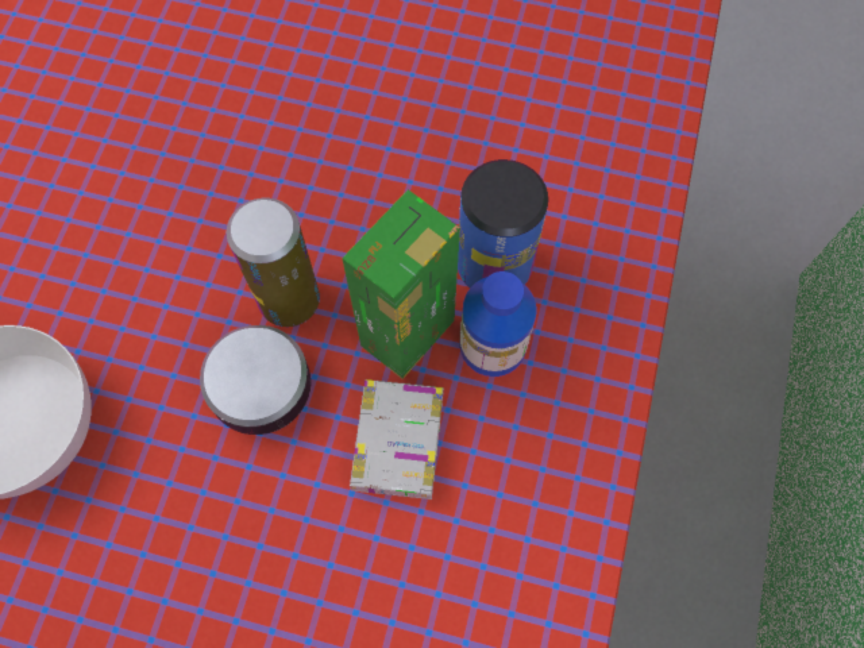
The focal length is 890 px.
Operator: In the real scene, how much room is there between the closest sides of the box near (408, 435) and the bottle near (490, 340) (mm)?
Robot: 33
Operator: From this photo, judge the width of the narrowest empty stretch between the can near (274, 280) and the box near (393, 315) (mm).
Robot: 49
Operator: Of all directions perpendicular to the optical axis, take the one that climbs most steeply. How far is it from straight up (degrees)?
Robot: 68
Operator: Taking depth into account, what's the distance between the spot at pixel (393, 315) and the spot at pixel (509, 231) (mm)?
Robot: 113
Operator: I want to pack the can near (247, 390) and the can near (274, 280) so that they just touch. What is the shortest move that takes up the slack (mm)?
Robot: 11
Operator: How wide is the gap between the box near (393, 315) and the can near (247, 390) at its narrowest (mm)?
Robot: 47
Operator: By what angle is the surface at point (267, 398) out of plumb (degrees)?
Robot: 90
